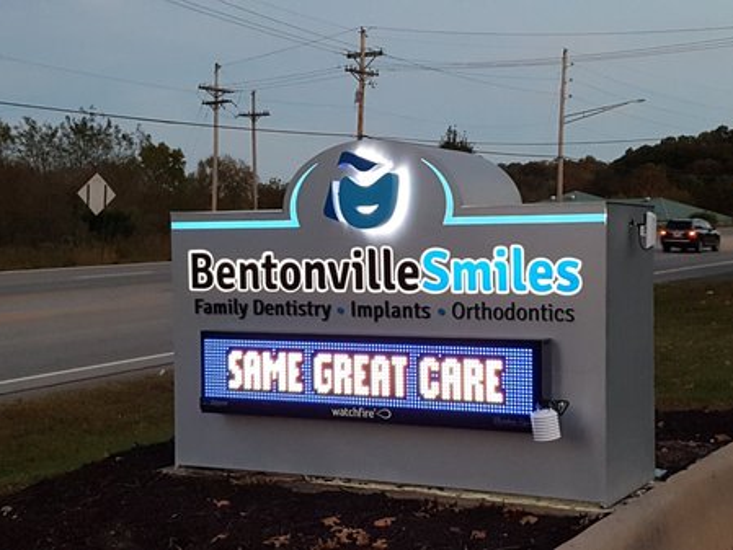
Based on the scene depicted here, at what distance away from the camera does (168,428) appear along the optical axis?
9.16m

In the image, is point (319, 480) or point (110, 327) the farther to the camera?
point (110, 327)

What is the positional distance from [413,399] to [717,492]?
169 cm

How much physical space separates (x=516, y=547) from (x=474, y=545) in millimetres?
201

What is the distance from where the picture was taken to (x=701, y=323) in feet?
56.3

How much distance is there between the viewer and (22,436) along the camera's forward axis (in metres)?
9.05

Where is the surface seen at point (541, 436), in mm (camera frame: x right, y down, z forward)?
(900, 833, 5263)

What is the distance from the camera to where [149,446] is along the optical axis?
7647 mm

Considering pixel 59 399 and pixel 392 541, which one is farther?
pixel 59 399

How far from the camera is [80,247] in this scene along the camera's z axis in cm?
4315

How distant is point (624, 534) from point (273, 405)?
254 cm

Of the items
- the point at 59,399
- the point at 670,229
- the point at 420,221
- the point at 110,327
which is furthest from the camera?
the point at 670,229

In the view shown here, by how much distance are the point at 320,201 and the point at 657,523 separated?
2729mm

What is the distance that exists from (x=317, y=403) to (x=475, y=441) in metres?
0.96

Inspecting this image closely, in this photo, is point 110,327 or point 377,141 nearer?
point 377,141

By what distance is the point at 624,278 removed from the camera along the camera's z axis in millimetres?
5565

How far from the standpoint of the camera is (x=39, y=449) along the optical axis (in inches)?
338

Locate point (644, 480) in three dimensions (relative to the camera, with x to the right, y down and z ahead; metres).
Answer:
(1.62, 1.20, 5.92)

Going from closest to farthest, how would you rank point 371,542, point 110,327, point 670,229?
1. point 371,542
2. point 110,327
3. point 670,229

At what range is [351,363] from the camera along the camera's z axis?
19.3 feet

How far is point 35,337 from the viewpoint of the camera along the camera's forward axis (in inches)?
643

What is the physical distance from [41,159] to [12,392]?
47621 mm

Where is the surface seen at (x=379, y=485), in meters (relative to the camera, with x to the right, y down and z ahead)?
(0.08, 1.23, 6.02)
